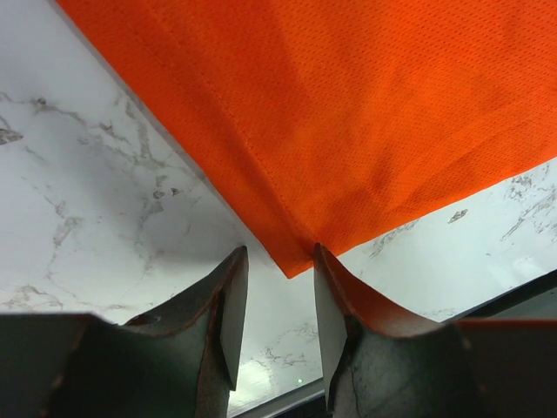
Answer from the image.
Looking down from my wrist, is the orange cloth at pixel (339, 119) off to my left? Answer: No.
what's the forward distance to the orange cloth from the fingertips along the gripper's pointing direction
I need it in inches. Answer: 0.6
